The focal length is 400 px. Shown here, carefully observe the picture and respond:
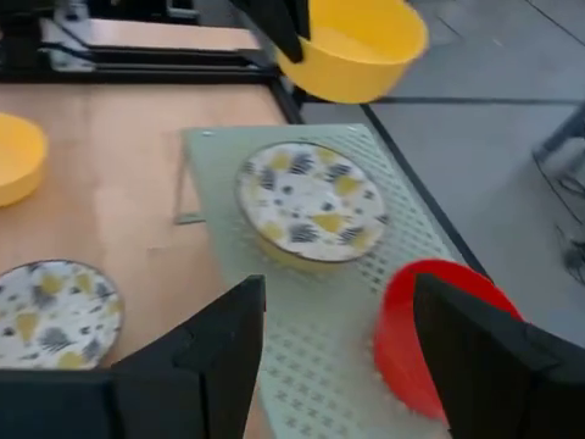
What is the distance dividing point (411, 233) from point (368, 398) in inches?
6.62

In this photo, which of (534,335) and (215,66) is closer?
(534,335)

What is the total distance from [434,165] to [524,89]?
1578mm

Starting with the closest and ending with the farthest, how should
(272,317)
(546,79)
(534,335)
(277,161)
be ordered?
1. (534,335)
2. (272,317)
3. (277,161)
4. (546,79)

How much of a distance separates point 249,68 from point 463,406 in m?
0.695

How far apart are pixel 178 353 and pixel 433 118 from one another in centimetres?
265.9

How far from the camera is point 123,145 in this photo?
0.536 m

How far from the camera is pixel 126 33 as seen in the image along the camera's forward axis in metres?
0.682

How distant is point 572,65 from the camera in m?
3.641

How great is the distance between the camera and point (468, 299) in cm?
8.6

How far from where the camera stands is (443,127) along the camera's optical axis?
96.17 inches

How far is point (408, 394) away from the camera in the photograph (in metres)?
0.262

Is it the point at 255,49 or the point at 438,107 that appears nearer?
the point at 255,49

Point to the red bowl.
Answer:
(399, 329)

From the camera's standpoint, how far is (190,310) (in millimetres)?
420

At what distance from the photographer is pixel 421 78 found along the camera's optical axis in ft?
9.040

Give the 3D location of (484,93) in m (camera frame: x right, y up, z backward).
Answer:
(1.409, 0.926, -2.866)

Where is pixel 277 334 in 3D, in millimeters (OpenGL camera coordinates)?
(-11, -82, -282)
